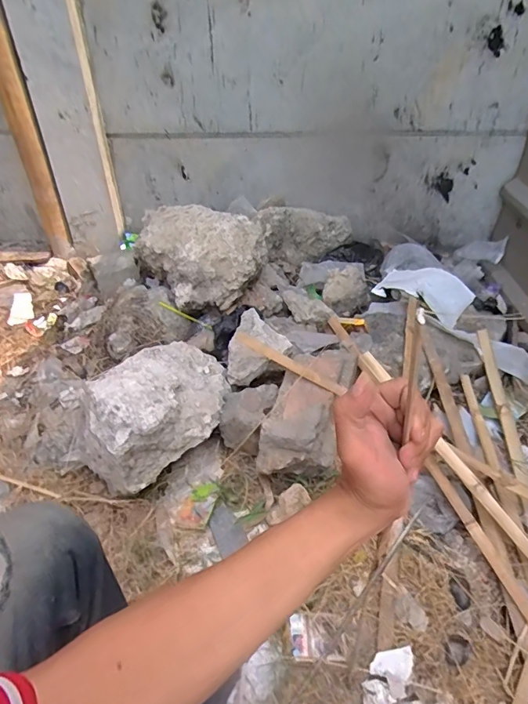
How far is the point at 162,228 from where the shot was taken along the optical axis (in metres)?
1.288

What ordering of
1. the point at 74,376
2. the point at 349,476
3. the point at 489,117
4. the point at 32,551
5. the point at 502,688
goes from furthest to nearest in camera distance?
the point at 489,117 → the point at 74,376 → the point at 502,688 → the point at 32,551 → the point at 349,476

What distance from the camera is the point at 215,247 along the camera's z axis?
1197mm

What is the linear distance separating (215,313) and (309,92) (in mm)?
717

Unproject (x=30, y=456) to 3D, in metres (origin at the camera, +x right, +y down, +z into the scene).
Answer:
(-0.516, 0.231, 0.980)

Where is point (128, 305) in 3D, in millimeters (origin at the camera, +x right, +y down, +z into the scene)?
(-369, -127, 1213)

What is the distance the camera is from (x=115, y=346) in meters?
1.154

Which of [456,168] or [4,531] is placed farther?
[456,168]

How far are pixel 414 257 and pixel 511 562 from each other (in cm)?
95.0

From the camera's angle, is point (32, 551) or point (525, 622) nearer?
point (32, 551)

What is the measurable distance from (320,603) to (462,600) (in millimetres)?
254

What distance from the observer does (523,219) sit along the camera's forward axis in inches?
53.08

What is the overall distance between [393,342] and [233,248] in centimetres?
50.4

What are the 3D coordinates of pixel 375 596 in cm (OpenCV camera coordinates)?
(19.9, 43.5, 79.3)

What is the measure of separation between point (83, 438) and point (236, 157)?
3.233 feet

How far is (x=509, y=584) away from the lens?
77.5cm

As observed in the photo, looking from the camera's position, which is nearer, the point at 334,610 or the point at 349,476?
the point at 349,476

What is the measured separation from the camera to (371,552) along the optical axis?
2.773 feet

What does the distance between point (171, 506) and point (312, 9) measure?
129.6 centimetres

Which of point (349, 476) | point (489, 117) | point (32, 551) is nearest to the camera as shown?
point (349, 476)

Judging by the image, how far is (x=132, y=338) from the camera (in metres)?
1.161

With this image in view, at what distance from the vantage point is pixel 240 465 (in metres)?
0.977

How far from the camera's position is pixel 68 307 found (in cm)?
139.8
